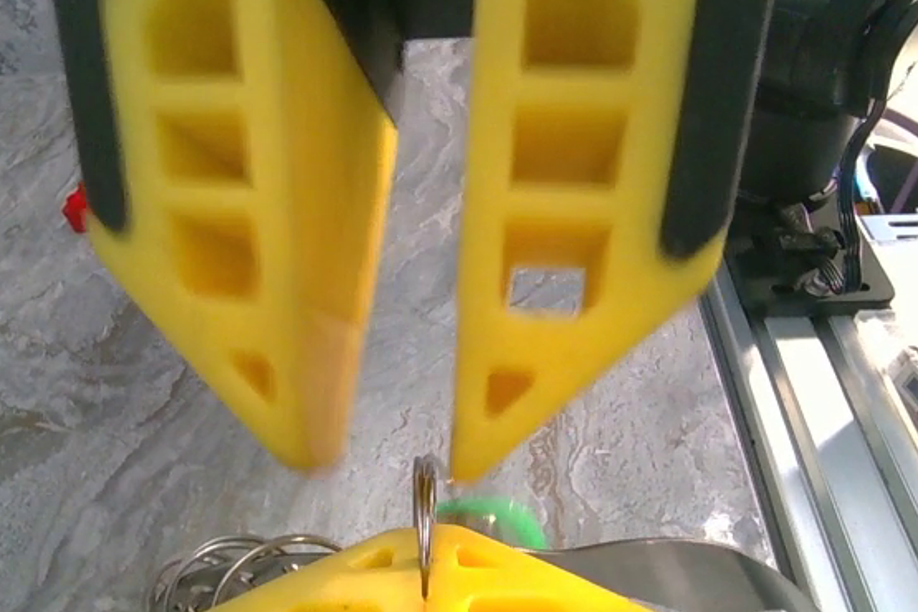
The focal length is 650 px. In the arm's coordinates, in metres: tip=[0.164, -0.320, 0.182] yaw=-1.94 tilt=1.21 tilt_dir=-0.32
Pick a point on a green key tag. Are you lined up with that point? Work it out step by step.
Green key tag: at (500, 513)
Going straight down, the gripper lands: below the picture
Error right in the picture: about 0.012 m
Error up in the picture: about 0.091 m
Picture right, in the arm's axes = (cos(yaw), sin(yaw)) = (cos(-1.94), sin(-1.94)) = (-0.361, -0.933)
Picture up, in the arm's axes = (-sin(yaw), cos(yaw)) = (0.933, -0.361)
Move = error right * picture right + error up * picture up = 0.012 * (-0.361, -0.933) + 0.091 * (0.933, -0.361) = (0.081, -0.044) m
Goal = tip + move = (0.164, -0.320) + (0.081, -0.044) = (0.245, -0.364) m
Distance to move = sqrt(0.081^2 + (-0.044)^2) = 0.092 m
Lined up (within 0.02 m)? 0.092 >= 0.02, so no
